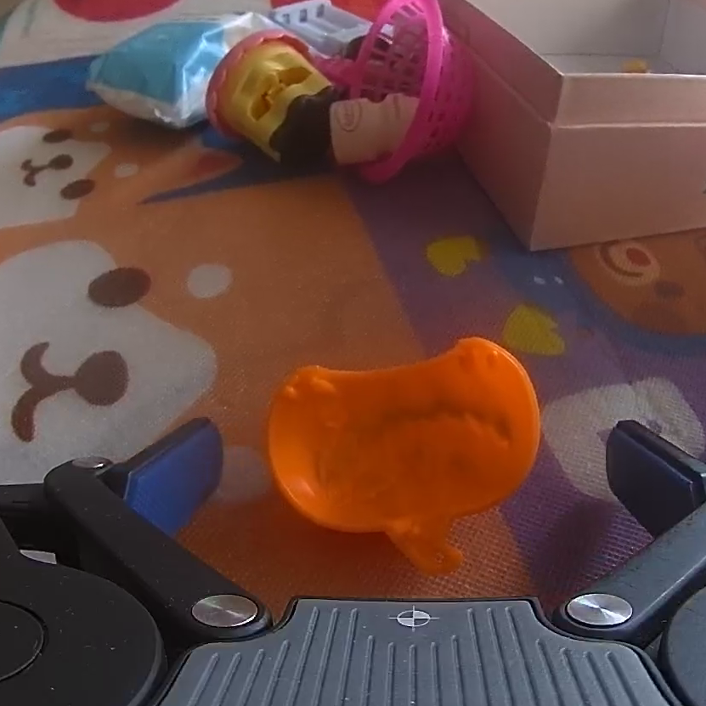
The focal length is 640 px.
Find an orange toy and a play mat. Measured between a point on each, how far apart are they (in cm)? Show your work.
Orange toy: pixel (405, 449), depth ≈ 13.4 cm
Play mat: pixel (155, 256), depth ≈ 22.4 cm
Difference in the image plane ≈ 10.4 cm
Depth difference = 22.4 − 13.4 = 9.0 cm
Distance = √(difference in the image plane² + depth difference²) = √(10.4² + 9.0²) = 13.8 cm
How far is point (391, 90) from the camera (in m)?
0.282
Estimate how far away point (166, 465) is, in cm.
11.0
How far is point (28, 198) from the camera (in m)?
0.251
